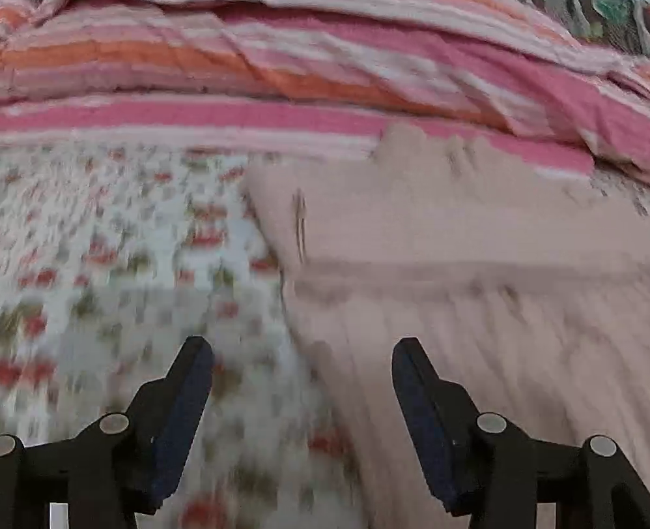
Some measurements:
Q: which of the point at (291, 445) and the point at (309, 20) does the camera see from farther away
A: The point at (309, 20)
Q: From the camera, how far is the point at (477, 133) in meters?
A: 0.466 metres
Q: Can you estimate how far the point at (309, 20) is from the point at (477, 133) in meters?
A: 0.249 metres
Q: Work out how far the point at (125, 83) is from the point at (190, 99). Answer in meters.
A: 0.096 metres
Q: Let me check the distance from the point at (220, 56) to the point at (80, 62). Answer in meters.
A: 0.195 metres
